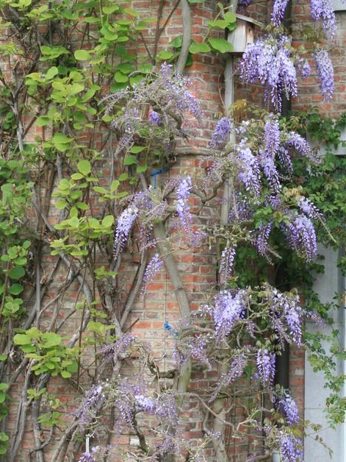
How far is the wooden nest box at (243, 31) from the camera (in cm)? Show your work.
Edge pixels: (249, 17), (233, 53)
Actual size ≈ 22.3 cm
Size in pixels = sqrt((249 - 233)^2 + (53 - 17)^2) = 39 px
Focal length ≈ 2570 px
Distance = focal length * actual size / size in pixels = 2570 * 22.3 / 39 = 1469.5 cm
